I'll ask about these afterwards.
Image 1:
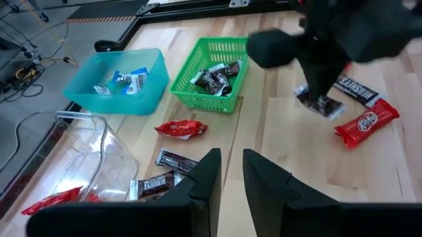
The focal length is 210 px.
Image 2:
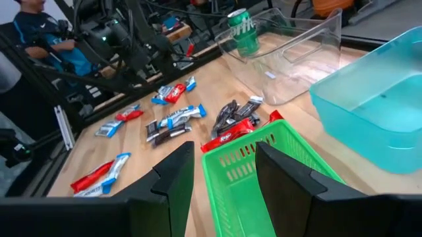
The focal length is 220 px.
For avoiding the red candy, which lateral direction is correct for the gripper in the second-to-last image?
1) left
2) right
1)

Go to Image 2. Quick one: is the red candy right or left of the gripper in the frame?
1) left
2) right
1)

